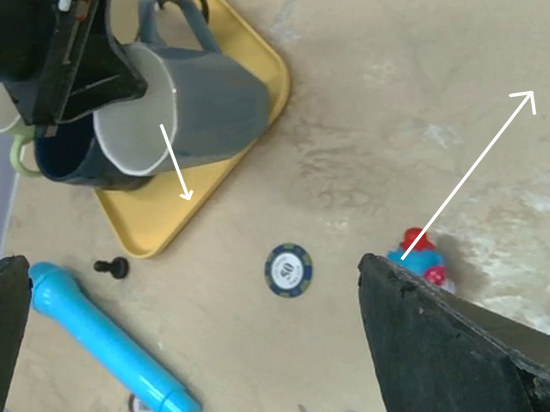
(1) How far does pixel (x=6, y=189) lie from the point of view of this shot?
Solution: 27.7 in
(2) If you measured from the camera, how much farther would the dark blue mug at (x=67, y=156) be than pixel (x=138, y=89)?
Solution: 5.1 in
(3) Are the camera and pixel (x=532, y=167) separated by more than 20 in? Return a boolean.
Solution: False
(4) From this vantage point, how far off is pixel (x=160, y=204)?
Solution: 20.1 in
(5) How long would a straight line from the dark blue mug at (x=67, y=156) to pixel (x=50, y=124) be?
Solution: 6.8 in
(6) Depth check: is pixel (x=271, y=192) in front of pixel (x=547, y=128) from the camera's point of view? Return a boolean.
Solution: False
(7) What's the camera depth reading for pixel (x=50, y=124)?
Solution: 12.6 in
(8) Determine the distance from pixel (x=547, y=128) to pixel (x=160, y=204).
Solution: 12.1 in
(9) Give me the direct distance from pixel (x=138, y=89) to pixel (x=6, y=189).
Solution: 17.3 in
